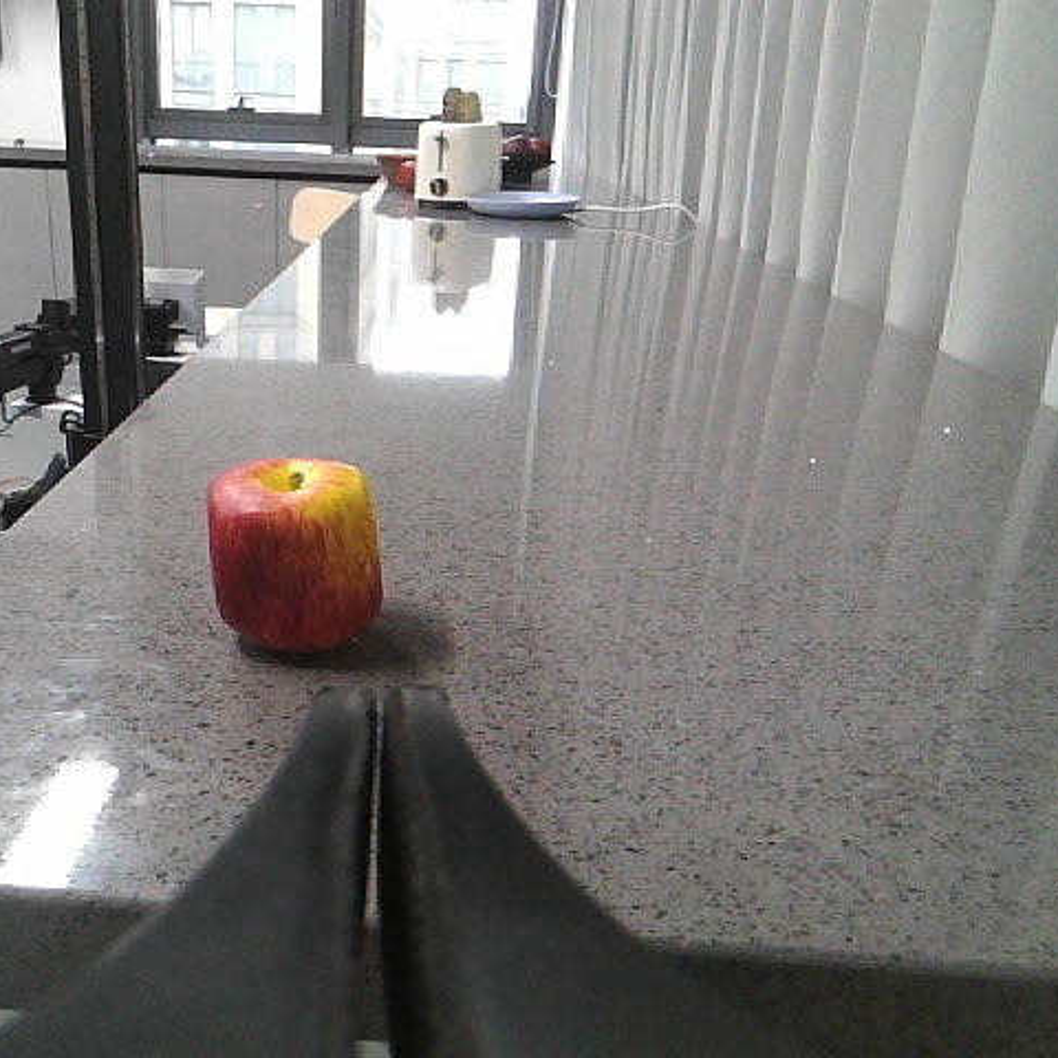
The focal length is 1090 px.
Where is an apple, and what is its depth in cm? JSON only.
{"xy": [292, 527], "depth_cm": 38.7}
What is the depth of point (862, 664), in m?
0.419
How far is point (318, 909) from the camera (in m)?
0.076
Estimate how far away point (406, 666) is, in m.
0.402
